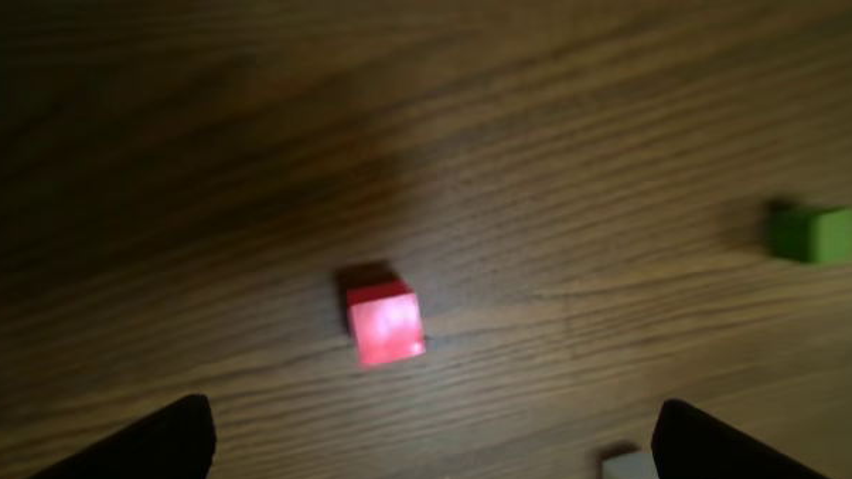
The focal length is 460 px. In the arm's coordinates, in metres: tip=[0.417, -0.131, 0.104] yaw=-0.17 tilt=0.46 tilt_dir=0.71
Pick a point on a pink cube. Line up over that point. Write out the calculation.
Pink cube: at (384, 320)
Going straight down, the gripper lands at: (374, 323)
Gap right in the picture ≈ 0.004 m
Gap up in the picture ≈ 0.001 m
Picture right, in the arm's axes = (cos(yaw), sin(yaw)) = (cos(-0.17), sin(-0.17)) = (0.986, -0.169)
Picture up, in the arm's axes = (-sin(yaw), cos(yaw)) = (0.169, 0.986)
Move = gap right * picture right + gap up * picture up = 0.004 * (0.986, -0.169) + 0.001 * (0.169, 0.986) = (0.004, 0.000) m
New position = tip + move = (0.417, -0.131) + (0.004, 0.000) = (0.421, -0.131) m
Distance to move = sqrt(0.004^2 + 0.000^2) = 0.004 m
Lined up before moving (within 0.02 m)? 0.004 < 0.02, so yes
